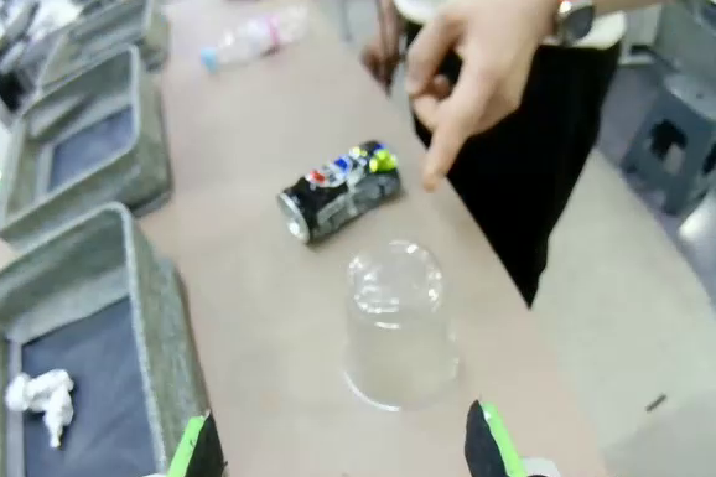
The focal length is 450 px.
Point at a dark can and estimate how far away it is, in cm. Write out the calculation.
Position in the image: (353, 183)
Edge pixels: (326, 165), (355, 216)
Size in pixels = √((355 − 326)² + (216 − 165)²) = 59 px
Actual size ≈ 5.3 cm
Distance from the camera = focal length × actual size ÷ size in pixels = 450 × 5.3 ÷ 59 = 40.4 cm
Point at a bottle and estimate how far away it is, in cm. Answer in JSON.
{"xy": [263, 35], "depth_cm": 59.3}
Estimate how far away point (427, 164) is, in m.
0.286
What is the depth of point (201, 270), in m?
0.421
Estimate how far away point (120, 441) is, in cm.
33.5
